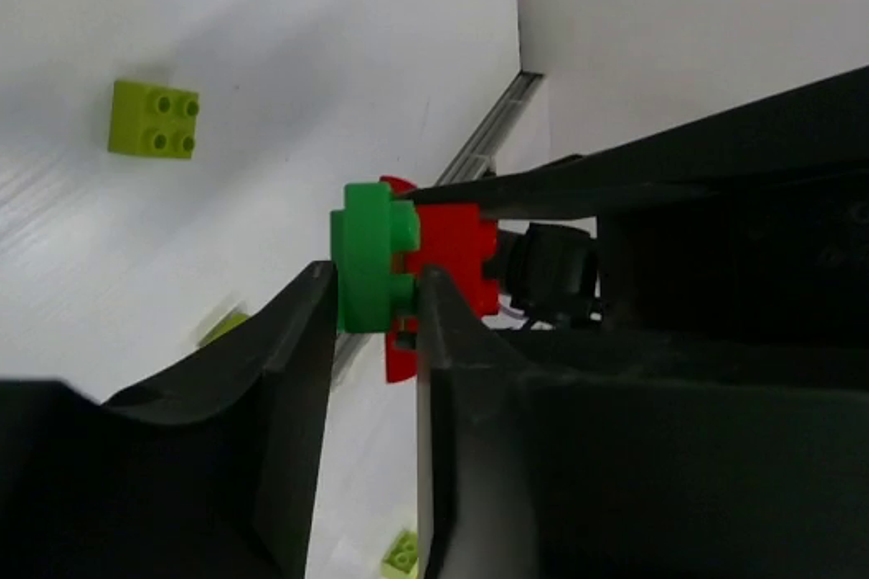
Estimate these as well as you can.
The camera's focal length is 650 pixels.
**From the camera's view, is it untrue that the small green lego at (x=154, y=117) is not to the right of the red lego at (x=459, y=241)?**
no

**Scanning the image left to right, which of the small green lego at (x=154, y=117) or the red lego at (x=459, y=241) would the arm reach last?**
the red lego

